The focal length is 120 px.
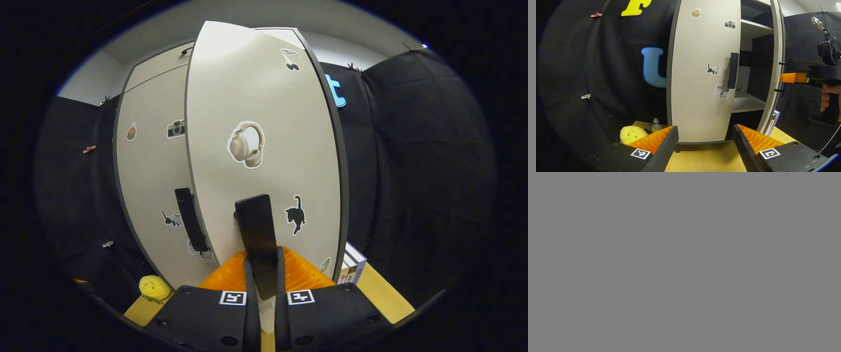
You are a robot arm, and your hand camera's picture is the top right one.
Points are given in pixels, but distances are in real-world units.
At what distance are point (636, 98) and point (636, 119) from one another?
0.227 m

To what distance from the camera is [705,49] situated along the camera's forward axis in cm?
39.1

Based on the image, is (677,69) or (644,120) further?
(644,120)

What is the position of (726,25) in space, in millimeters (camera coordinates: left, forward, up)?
(-141, 365, 265)

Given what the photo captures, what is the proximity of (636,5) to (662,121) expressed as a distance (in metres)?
1.067

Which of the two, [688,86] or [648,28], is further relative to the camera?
[648,28]

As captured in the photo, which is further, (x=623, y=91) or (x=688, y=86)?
(x=623, y=91)

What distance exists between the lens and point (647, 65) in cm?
74.8

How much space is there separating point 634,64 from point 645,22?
0.347 meters

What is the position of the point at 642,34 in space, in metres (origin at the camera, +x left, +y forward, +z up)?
(0.342, 0.684, 0.394)

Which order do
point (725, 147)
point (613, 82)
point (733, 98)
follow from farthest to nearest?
point (613, 82)
point (725, 147)
point (733, 98)

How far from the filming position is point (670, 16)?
0.667 metres

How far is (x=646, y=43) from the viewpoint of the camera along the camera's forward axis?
705 mm

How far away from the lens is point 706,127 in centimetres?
49.2

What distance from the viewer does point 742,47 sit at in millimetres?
686

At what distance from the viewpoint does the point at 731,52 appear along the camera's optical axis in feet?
1.199

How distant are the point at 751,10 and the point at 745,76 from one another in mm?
522

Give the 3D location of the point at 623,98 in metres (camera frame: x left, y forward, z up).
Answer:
(0.522, 0.803, -0.128)

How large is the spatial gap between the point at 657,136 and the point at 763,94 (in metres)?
0.658

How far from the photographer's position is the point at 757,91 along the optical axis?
0.647 meters

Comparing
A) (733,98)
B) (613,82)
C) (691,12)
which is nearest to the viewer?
(691,12)

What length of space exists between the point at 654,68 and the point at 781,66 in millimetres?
730

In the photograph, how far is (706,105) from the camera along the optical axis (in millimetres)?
454
